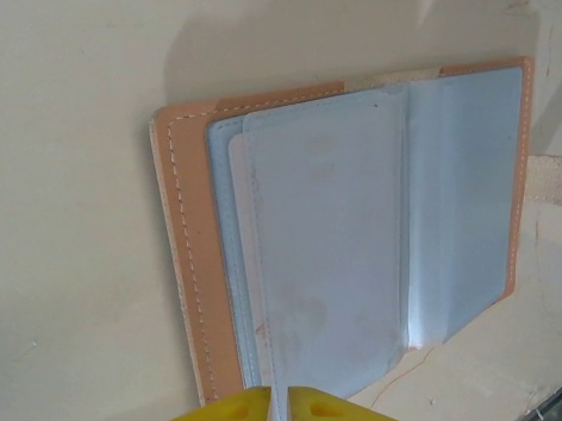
Input: Let me know the depth of point (105,161). Reply in plain English.
Output: Roughly 10.0 centimeters.
Input: Estimate how far point (105,161) lies from the card holder at (367,237) in the physical scene. Reply in plain English.
Output: It's about 7.8 centimeters.
Input: the depth at point (382,257)? Reply in plain English.
Output: Its depth is about 14.8 centimeters.
Input: How far does the card holder at (367,237) lie from the point of view of this shot? Reply in plain English.
Output: 14.2 centimeters from the camera.
Input: How far back from the lens is point (391,144)? Reply in plain English.
Output: I'd estimate 14.2 centimeters.
Input: need distance point (41,310) to point (382,257)
Reply in plain English.
Output: It's about 9.8 centimeters.
Input: What's the range from the camera to point (530,340)? Reply in plain English.
Output: 25.4 centimeters or so.
Input: distance camera point (422,182)
Reply in plain English.
Output: The depth is 15.4 centimeters.
